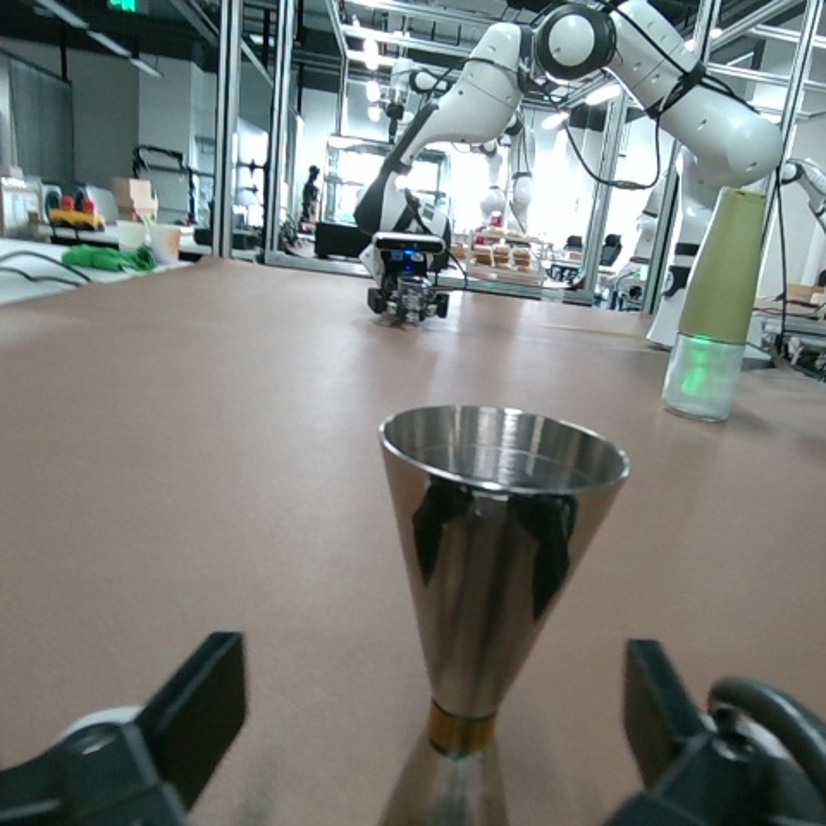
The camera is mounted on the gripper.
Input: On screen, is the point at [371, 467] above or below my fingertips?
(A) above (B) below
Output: A
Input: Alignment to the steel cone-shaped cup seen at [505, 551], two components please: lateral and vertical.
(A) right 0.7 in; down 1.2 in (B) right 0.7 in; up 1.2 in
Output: B
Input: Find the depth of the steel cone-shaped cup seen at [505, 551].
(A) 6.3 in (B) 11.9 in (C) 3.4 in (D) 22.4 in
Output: A
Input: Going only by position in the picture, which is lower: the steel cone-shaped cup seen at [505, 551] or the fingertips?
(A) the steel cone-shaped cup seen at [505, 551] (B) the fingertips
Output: B
